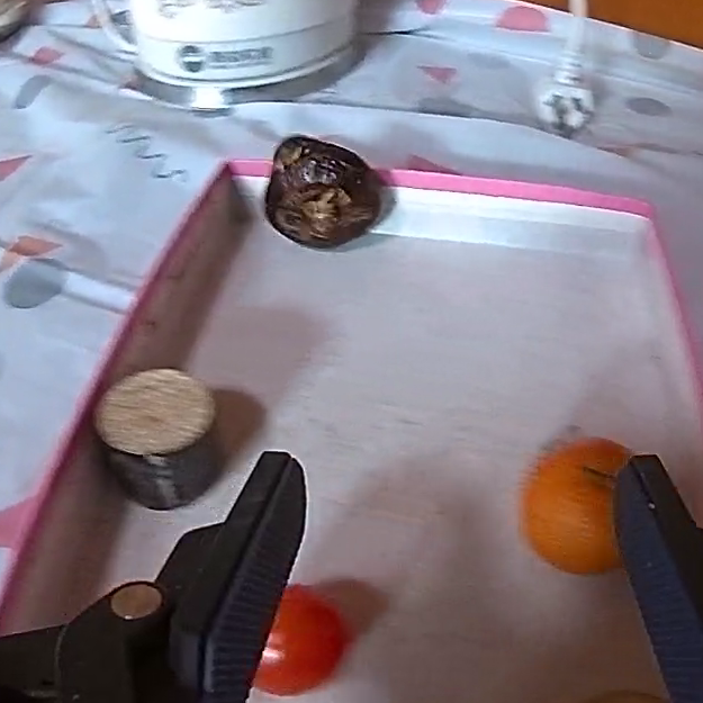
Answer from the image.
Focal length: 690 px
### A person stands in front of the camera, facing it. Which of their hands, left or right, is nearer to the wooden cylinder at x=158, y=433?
right

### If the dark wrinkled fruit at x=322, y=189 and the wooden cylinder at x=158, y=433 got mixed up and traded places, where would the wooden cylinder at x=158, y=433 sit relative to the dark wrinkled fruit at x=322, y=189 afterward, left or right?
right

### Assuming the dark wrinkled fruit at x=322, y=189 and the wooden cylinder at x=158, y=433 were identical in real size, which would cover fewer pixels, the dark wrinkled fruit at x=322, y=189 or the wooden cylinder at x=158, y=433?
the dark wrinkled fruit

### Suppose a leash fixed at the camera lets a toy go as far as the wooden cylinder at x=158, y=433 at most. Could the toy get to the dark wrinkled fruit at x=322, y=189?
no

